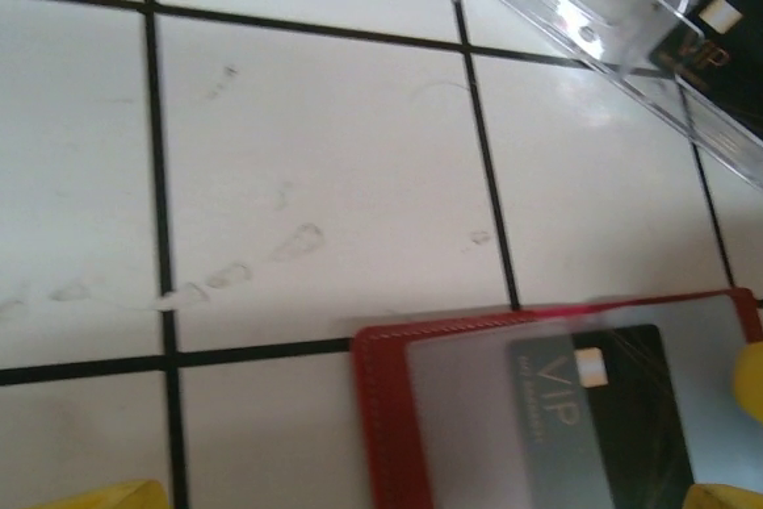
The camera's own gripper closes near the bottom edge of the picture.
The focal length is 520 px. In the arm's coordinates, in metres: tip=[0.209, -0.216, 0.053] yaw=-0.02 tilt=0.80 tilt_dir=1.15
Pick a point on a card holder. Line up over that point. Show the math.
Card holder: pixel (395, 501)
Going straight down, the gripper lands at: (358, 492)
Gap right in the picture ≈ 0.008 m
Gap up in the picture ≈ -0.003 m
Picture right, in the arm's axes = (cos(yaw), sin(yaw)) = (cos(-0.02), sin(-0.02)) = (1.000, -0.020)
Picture up, in the arm's axes = (-sin(yaw), cos(yaw)) = (0.020, 1.000)
Move = gap right × picture right + gap up × picture up = 0.008 × (1.000, -0.020) + (-0.003) × (0.020, 1.000) = (0.008, -0.003) m
New position = tip + move = (0.209, -0.216) + (0.008, -0.003) = (0.217, -0.219) m
Distance to move = √(0.008² + (-0.003)²) = 0.009 m
Lined up to begin with (within 0.02 m)? 0.009 < 0.02, so yes
